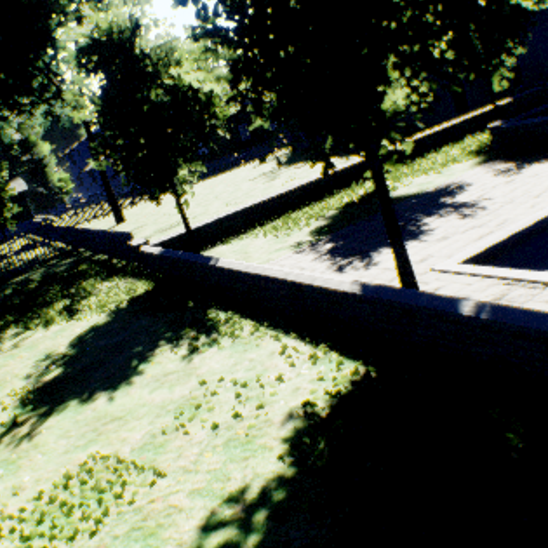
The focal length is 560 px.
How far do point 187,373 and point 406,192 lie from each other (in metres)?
10.7

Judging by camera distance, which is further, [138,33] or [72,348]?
[138,33]

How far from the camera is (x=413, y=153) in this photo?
897 inches

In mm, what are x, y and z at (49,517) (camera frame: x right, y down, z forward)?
(-2582, 2756, 6290)

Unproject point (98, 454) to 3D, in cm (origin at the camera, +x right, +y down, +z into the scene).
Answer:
(-236, 238, 733)

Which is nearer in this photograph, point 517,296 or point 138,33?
point 517,296

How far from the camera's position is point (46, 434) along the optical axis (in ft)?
27.6

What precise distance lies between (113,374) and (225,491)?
476 cm

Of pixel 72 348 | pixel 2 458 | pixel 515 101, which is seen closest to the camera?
pixel 2 458

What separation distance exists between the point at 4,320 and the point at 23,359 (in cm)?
511

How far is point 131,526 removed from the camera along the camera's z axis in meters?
5.74

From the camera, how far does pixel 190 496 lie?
19.5 feet

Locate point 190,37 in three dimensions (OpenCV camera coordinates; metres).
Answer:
(-1.24, -3.45, 7.81)

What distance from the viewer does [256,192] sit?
94.5 ft

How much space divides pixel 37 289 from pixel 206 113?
10.3 m

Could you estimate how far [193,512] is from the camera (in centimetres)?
568

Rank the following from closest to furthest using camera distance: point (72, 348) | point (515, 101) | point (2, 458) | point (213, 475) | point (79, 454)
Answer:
point (213, 475), point (79, 454), point (2, 458), point (72, 348), point (515, 101)

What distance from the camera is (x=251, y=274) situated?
424 inches

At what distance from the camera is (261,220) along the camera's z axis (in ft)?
64.6

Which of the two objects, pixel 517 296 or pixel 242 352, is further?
pixel 242 352

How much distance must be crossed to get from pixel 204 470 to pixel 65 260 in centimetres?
2302

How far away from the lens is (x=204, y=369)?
898 cm

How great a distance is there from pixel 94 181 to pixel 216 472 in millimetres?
76823
